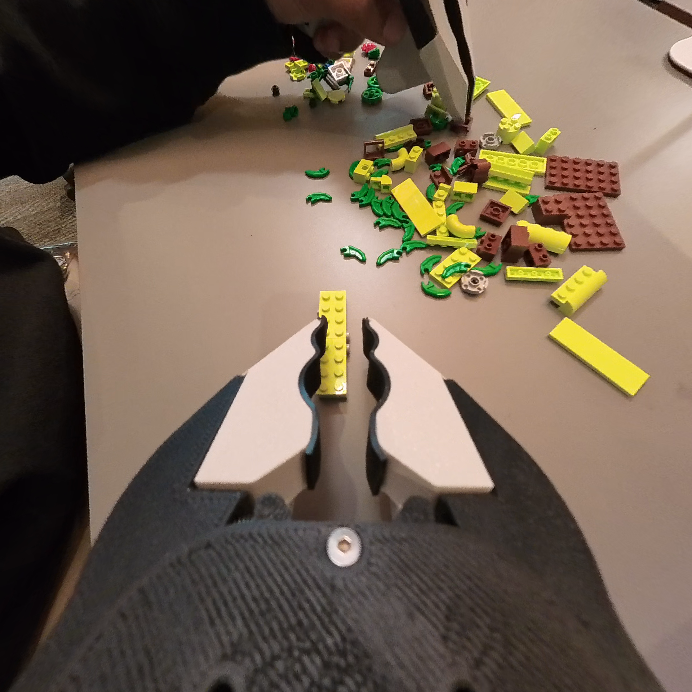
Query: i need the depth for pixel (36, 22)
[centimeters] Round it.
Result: 19cm.
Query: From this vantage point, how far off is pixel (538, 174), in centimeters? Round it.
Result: 22cm.
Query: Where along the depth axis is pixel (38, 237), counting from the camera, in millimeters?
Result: 1196mm.
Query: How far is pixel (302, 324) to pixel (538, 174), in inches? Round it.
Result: 8in.
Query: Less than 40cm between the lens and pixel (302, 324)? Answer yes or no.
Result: Yes.
